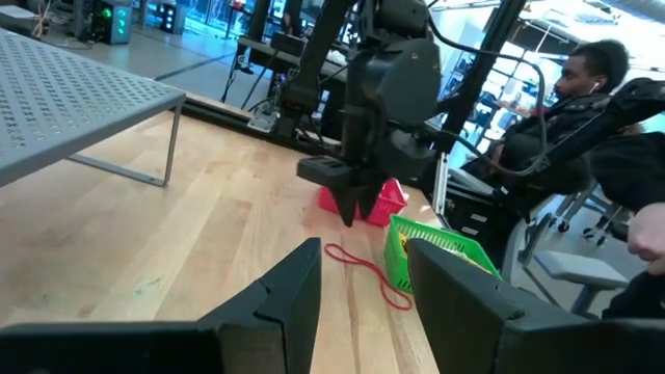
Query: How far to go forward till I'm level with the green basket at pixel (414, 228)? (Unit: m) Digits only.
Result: 0.363
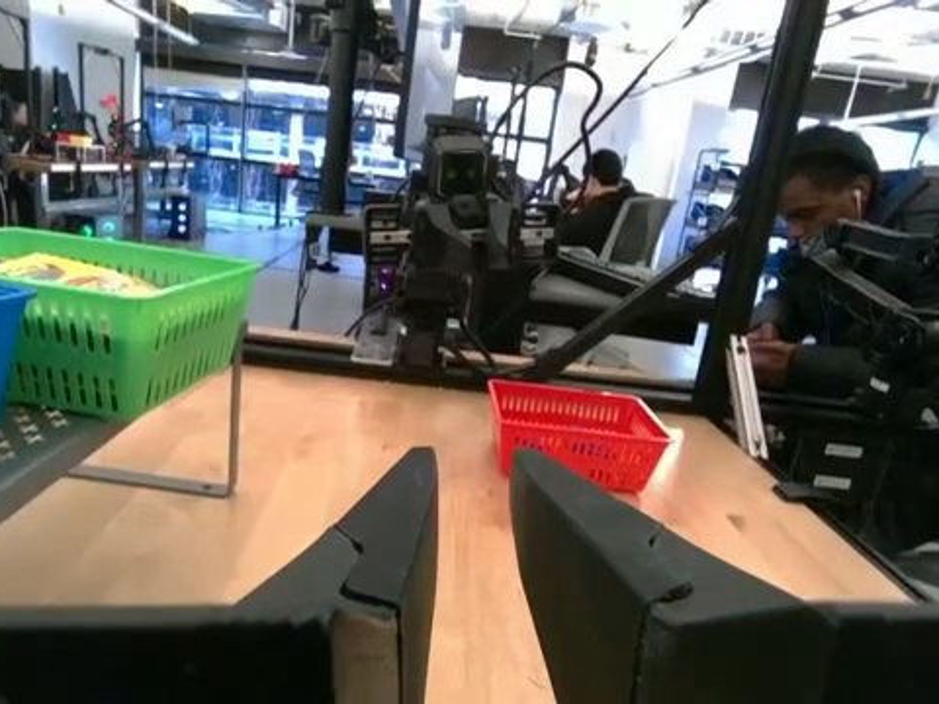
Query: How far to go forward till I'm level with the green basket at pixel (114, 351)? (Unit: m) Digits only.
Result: 0.138
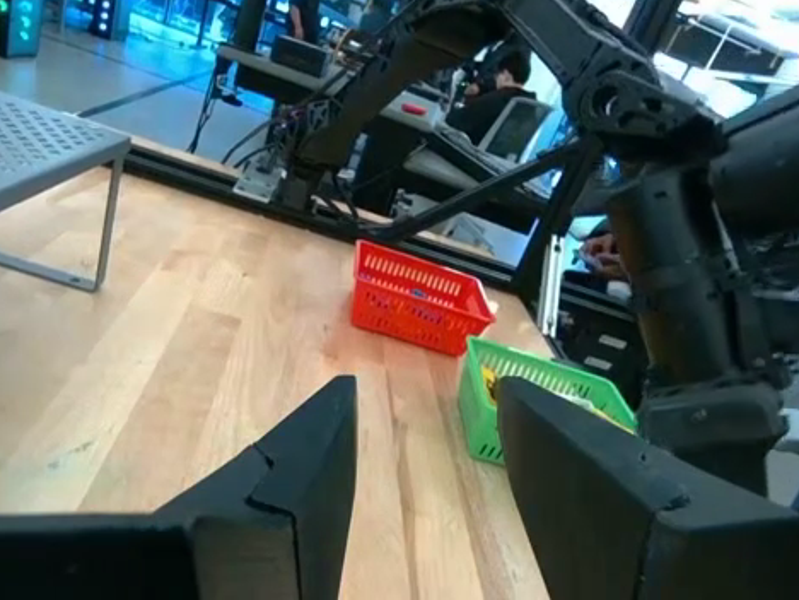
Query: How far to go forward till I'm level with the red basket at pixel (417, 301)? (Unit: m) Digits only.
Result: 0.424
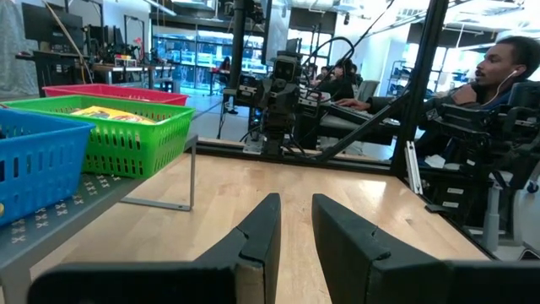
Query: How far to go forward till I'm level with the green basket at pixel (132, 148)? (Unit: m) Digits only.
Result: 0.140
